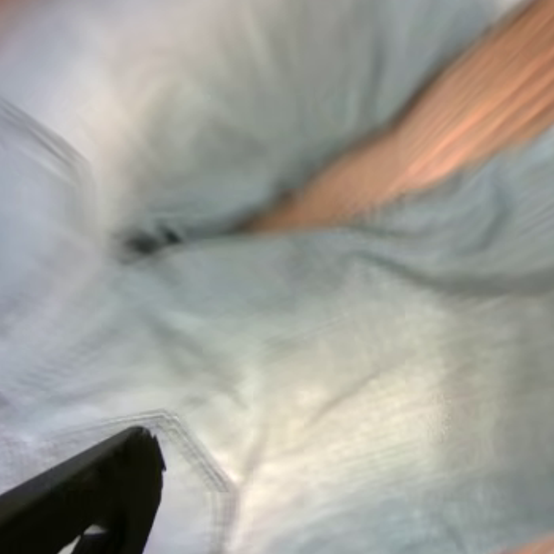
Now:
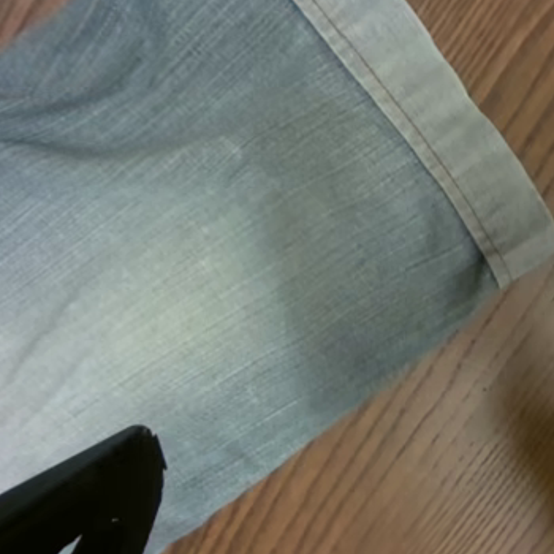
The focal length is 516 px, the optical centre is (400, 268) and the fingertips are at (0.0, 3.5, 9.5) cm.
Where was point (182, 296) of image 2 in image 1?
[450, 398]
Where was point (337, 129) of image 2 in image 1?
out of view
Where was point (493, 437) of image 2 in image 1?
out of view
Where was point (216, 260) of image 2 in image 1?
[485, 378]
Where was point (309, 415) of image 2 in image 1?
[522, 523]
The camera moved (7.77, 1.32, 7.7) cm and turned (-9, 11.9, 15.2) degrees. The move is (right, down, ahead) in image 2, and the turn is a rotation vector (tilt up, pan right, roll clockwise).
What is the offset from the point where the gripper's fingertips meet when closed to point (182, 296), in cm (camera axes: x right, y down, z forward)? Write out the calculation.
Match in image 1: (450, 398)
Lens distortion: small
Without the rotation = (450, 398) rotated by (9, -11.9, -15.2) degrees = (365, 312)
Shift in x = 365 - 182 = 183 px
Pixels from centre = 365 - 400 = -35 px
Depth = (focal length * move right - pixels from centre * move ahead) / shift = (516 * 7.77 - (-35) * 7.7) / 183 = (4009.32 - (-269.5)) / 183 = 4278.82 / 183 = 23.4 cm
Right of the camera = (x - centre x) * depth / focal length = (182 - 400) * 23.4 / 516 = -9.9 cm
Down from the camera = (y - centre y) * depth / focal length = (296 - 268) * 23.4 / 516 = 1.3 cm
Offset = (right, down, depth) - fingertips = (-9.9, 1.3, 23.4) - (0.0, 3.5, 9.5) = (-9.9, -2.2, 13.9) cm
Would the fingertips close on that exact spot? no
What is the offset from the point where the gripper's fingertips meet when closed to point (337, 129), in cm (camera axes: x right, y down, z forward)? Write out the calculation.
Match in image 1: out of view, so can't triangulate
Depth ~ 21.6 cm
Right of the camera = (x - centre x) * depth / focal length = (337 - 400) * 21.6 / 516 = -2.6 cm
Down from the camera = (y - centre y) * depth / focal length = (129 - 268) * 21.6 / 516 = -5.8 cm
Offset = (right, down, depth) - fingertips = (-2.6, -5.8, 21.6) - (0.0, 3.5, 9.5) = (-2.6, -9.3, 12.1) cm
Would the fingertips close on that exact spot? no
